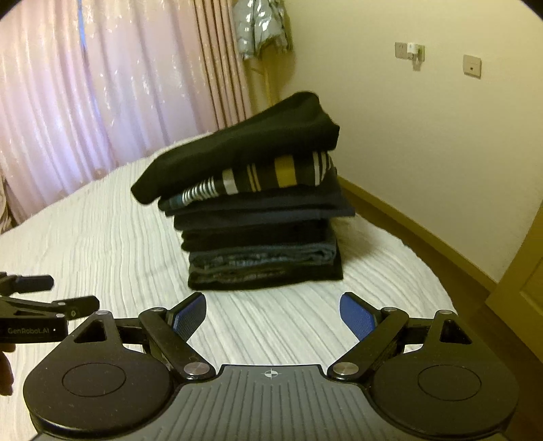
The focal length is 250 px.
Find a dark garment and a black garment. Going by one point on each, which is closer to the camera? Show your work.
Dark garment: pixel (310, 231), depth ≈ 48.1 cm
Black garment: pixel (295, 126), depth ≈ 36.5 cm
Depths: 36.5 < 48.1
Closer to the camera: black garment
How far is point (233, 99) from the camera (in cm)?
199.6
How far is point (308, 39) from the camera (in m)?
1.581
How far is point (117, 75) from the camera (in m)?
1.376
